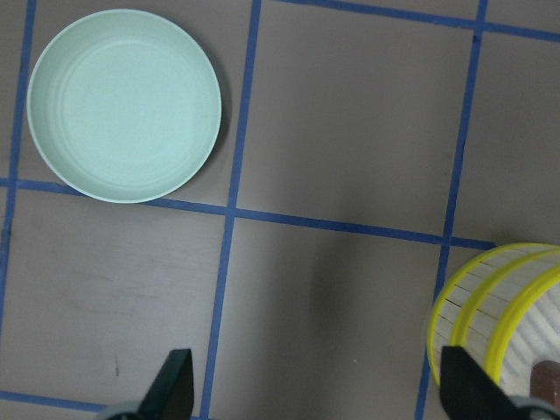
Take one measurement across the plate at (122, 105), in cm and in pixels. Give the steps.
Physical size: about 20.1 cm
Opposite edges: (26, 106), (221, 106)
Apparent size = 221 - 26 = 195 px
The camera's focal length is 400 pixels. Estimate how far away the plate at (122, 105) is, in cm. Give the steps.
Depth = focal length * physical size / apparent size = 400 * 20.1 / 195 = 41.2 cm
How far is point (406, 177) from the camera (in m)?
0.451
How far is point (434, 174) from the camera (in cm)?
45.1
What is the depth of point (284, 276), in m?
0.453
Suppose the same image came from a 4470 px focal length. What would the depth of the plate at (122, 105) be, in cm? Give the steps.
Depth = focal length * physical size / apparent size = 4470 * 20.1 / 195 = 460.8 cm
